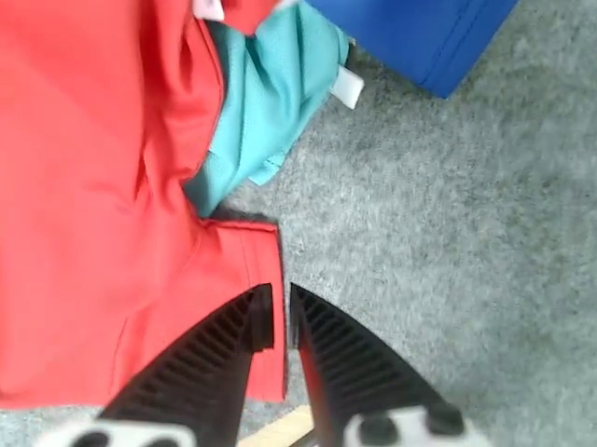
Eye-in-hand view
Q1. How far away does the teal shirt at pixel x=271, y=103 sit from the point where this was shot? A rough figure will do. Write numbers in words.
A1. seventeen centimetres

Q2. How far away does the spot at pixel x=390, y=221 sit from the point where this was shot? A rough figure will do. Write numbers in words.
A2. twenty centimetres

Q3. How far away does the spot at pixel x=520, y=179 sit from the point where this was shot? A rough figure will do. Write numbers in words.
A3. twenty centimetres

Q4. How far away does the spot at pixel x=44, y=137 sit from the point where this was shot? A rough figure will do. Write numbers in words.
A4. sixteen centimetres

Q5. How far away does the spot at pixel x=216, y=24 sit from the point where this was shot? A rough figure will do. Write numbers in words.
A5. fifteen centimetres

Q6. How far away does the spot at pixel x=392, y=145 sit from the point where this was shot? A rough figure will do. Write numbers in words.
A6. nineteen centimetres

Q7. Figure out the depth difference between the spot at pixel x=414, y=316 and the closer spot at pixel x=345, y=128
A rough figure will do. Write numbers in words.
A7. three centimetres

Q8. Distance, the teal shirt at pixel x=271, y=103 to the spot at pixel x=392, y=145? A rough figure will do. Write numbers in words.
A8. six centimetres

